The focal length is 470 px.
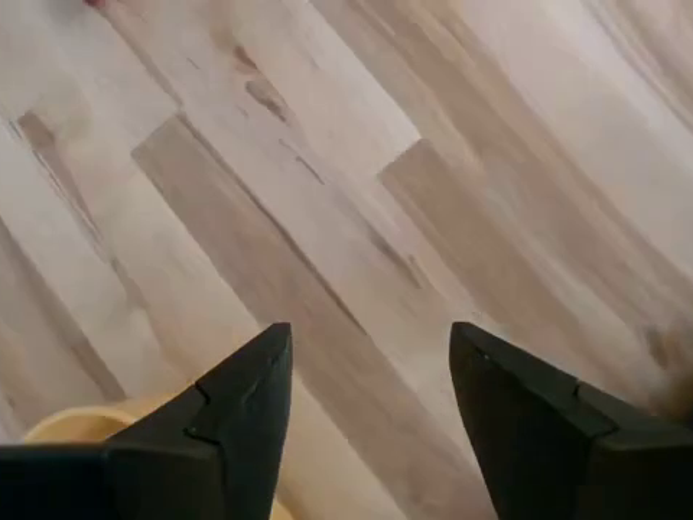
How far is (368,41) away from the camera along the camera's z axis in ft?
0.820

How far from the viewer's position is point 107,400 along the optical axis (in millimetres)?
265

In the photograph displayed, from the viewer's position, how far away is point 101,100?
0.888 ft

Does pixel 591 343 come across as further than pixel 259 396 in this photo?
Yes

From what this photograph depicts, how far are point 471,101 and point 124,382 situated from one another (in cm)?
24.7

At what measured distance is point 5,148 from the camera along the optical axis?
27.9cm

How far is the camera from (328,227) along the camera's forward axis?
251 mm

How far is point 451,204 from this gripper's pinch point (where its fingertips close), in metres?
0.149

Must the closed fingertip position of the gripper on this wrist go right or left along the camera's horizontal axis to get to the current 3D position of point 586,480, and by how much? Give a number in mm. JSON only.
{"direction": "right", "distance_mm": 23}

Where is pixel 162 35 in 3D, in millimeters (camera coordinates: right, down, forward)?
(-107, -131, 266)

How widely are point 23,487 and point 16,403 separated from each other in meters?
0.304

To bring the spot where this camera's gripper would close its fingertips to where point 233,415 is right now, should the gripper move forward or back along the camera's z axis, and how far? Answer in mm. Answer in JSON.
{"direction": "back", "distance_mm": 45}

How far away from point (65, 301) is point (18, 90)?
134 mm

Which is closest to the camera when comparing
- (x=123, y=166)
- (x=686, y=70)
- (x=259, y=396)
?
(x=259, y=396)

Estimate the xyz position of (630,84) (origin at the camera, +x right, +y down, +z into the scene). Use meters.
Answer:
(0.140, -0.087, 0.232)

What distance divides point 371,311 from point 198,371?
0.103 meters

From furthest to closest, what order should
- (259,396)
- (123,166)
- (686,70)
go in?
(123,166)
(686,70)
(259,396)

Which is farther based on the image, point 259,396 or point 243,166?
point 243,166

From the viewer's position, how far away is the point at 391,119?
9.74 inches

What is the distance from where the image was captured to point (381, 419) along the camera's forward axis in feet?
0.805

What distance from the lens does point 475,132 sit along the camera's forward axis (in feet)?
0.793

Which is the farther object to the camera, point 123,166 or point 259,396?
point 123,166

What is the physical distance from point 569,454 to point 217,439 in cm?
4.7

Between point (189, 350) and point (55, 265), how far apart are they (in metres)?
0.099

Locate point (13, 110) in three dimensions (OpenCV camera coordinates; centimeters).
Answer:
(-20.5, -9.2, 27.9)

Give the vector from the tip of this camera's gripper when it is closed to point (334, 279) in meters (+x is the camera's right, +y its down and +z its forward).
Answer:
(-0.014, -0.008, 0.141)

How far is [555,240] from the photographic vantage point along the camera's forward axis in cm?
23.6
